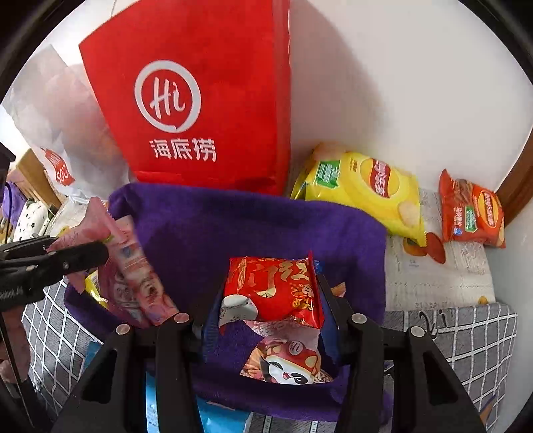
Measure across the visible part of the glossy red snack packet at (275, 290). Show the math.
True size ≈ 4.8 cm
Edge pixels: (224, 289), (318, 291)
Size in the image = √((318 - 224)² + (291 - 289)²) = 94 px
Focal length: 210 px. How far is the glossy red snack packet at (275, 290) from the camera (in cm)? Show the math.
Depth = focal length × true size / size in the image = 210 × 4.8 / 94 = 10.7 cm
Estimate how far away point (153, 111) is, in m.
0.17
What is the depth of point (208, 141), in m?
0.19
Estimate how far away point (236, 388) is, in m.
0.13
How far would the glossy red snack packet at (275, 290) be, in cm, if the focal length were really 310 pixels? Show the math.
Depth = focal length × true size / size in the image = 310 × 4.8 / 94 = 15.8 cm
